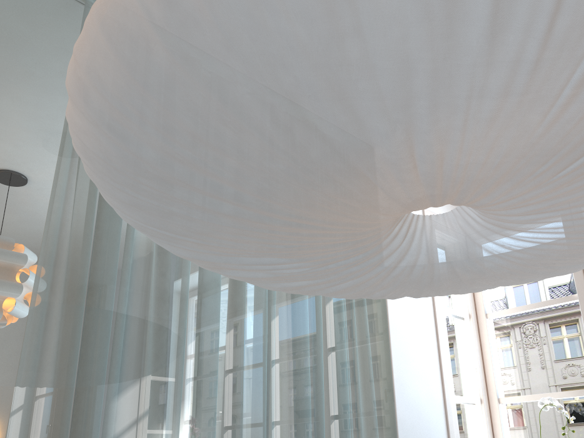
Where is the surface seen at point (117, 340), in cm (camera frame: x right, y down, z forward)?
(-58, 41, 181)

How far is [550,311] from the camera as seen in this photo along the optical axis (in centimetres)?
5828

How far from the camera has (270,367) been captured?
2229mm

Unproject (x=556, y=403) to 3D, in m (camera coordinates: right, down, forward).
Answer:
(1.42, 0.99, 2.91)

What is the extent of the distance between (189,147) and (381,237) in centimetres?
49

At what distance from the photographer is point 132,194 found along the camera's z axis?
3.48ft

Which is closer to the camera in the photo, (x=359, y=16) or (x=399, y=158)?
(x=359, y=16)

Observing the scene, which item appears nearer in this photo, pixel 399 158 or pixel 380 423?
pixel 399 158

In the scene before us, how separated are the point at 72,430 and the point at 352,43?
4.79 ft

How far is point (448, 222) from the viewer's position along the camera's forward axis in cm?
122

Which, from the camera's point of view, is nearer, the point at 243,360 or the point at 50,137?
the point at 50,137

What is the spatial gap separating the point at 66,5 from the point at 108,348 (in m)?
1.28

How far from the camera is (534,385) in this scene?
57.5 m

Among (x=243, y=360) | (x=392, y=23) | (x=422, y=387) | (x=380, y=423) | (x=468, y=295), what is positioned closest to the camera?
(x=392, y=23)

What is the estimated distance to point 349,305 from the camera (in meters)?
2.70

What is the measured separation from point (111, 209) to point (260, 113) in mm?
1328

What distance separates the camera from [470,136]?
0.79 metres

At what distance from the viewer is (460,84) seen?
0.72 meters

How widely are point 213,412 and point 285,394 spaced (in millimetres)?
370

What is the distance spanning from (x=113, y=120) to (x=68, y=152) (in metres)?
1.14

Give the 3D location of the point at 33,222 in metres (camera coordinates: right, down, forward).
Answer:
(-0.82, 0.01, 1.75)

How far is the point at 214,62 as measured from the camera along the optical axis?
2.44ft

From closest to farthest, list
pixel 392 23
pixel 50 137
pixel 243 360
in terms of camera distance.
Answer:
pixel 392 23
pixel 50 137
pixel 243 360
